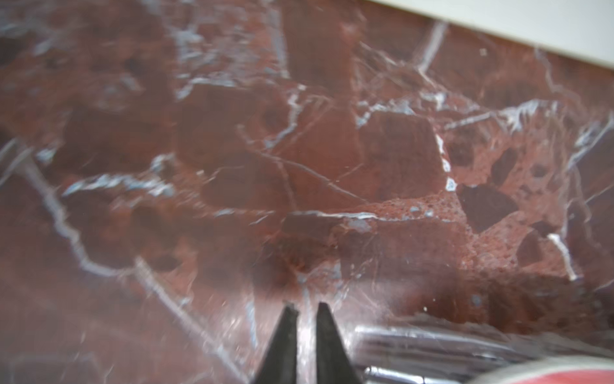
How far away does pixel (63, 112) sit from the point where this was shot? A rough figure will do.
That's 11cm.
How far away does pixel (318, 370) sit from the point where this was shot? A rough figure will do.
That's 8cm.
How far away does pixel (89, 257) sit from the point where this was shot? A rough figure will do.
That's 11cm.
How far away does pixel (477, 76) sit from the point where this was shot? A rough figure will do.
That's 11cm.
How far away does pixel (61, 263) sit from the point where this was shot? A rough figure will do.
That's 11cm.
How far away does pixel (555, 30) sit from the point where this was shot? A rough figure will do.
That's 9cm.
